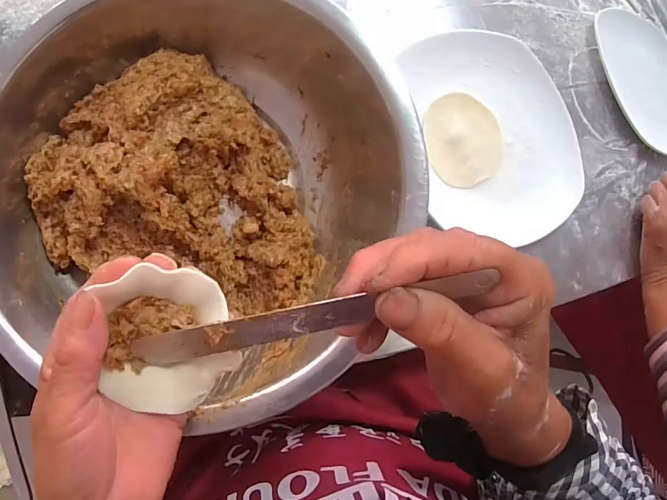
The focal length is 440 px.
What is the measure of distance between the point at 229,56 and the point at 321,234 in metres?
0.15

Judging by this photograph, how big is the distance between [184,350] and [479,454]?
7.71 inches

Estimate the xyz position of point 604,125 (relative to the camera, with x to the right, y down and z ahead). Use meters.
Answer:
(0.279, -0.125, 0.373)

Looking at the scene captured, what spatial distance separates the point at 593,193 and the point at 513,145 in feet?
0.35

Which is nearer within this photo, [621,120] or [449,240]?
[449,240]

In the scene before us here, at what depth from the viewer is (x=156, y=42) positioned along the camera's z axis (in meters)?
0.28

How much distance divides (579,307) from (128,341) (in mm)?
679

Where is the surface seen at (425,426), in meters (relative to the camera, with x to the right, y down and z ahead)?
(0.064, 0.114, 0.269)

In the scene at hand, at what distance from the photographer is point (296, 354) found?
0.24m

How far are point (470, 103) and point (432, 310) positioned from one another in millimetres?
239

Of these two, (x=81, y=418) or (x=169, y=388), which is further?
(x=169, y=388)

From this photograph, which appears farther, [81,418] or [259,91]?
[259,91]

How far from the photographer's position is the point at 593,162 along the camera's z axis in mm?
366

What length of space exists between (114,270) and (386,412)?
26.1 cm

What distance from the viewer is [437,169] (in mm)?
321

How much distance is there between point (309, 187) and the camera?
30.8cm

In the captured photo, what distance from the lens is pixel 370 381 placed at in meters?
0.36

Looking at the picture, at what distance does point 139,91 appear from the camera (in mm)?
239

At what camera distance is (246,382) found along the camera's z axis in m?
0.23

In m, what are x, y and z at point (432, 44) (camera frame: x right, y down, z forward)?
(0.087, -0.170, 0.334)

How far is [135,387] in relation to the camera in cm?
17.4

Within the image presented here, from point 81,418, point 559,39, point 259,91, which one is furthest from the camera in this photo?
point 559,39

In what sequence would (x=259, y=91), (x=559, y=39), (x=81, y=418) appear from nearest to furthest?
1. (x=81, y=418)
2. (x=259, y=91)
3. (x=559, y=39)
